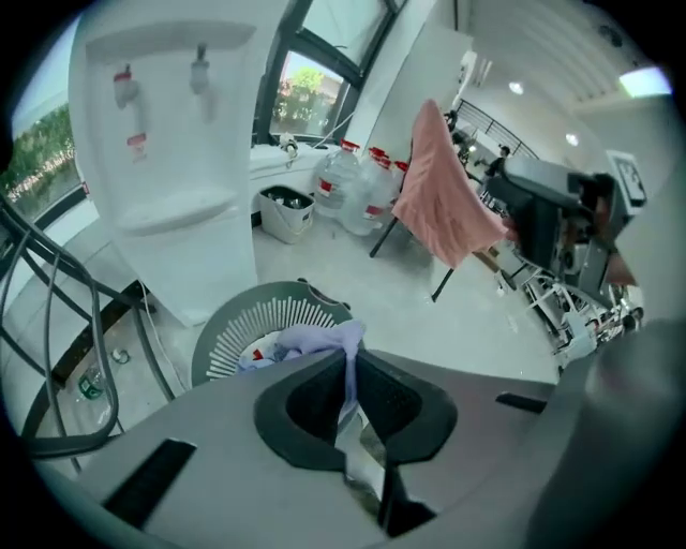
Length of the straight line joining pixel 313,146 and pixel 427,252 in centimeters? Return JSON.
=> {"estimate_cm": 126.9}
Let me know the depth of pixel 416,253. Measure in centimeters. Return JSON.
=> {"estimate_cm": 125.7}
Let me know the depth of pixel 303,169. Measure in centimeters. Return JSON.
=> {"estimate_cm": 89.0}
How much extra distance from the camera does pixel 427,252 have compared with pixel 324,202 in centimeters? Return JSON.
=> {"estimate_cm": 28.9}
